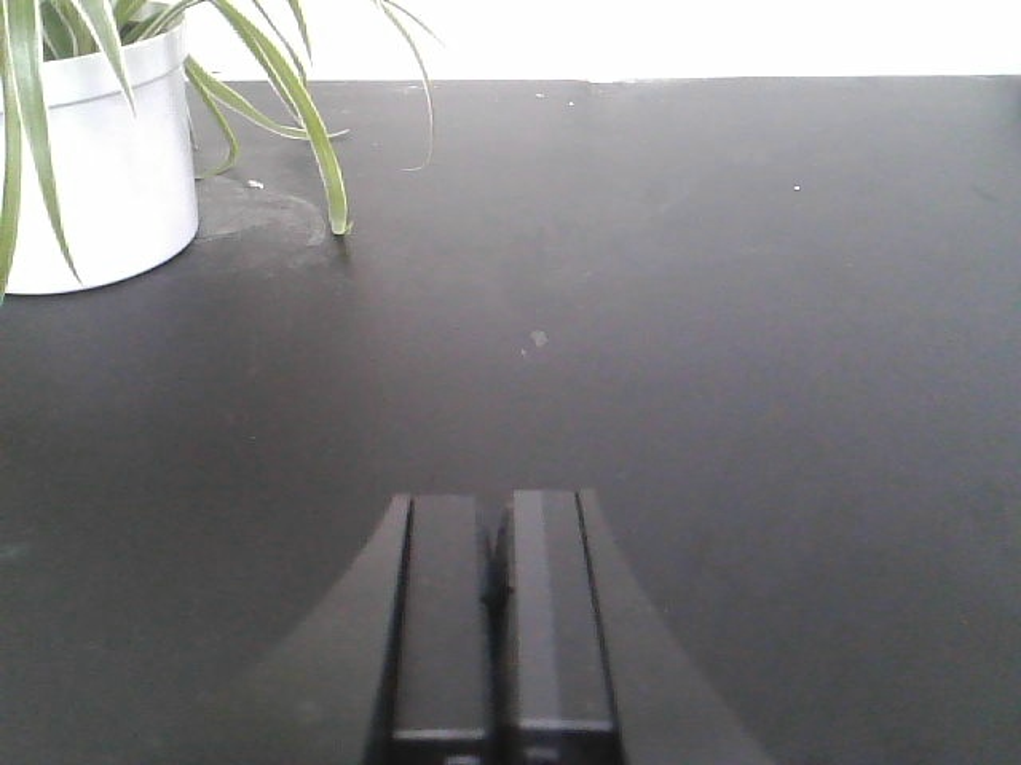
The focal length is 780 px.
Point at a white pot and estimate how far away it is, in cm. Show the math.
Position in the image: (122, 166)
Edge pixels: (87, 57), (105, 284)
Size in pixels = √((105 - 87)² + (284 - 57)²) = 228 px
Physical size ≈ 12.7 cm
Depth = focal length · physical size / size in pixels = 780 · 12.7 / 228 = 43.4 cm
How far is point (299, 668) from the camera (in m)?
0.080
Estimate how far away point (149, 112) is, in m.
0.432
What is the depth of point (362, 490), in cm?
31.8
